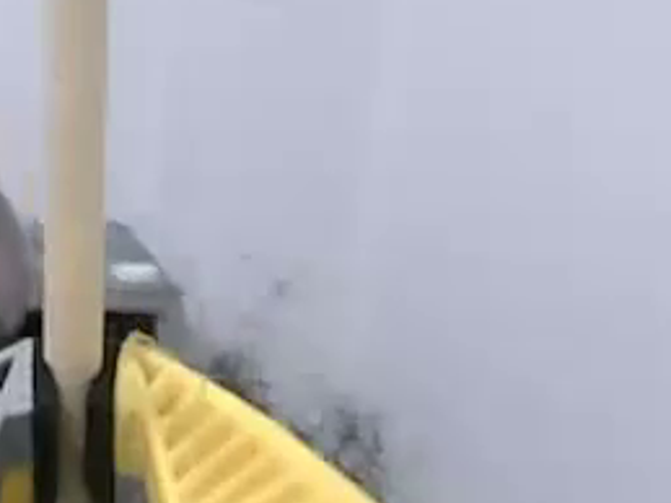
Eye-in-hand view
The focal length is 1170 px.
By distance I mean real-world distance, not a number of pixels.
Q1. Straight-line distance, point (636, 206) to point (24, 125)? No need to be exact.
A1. It's about 123 centimeters.

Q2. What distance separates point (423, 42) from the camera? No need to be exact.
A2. It's 157 centimeters away.

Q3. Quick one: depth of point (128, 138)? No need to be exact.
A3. Somewhere near 194 centimeters.

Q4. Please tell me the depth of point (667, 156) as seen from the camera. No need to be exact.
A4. 113 centimeters from the camera.

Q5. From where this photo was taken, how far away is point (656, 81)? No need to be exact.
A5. Looks like 114 centimeters.

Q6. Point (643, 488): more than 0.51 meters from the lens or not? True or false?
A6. true

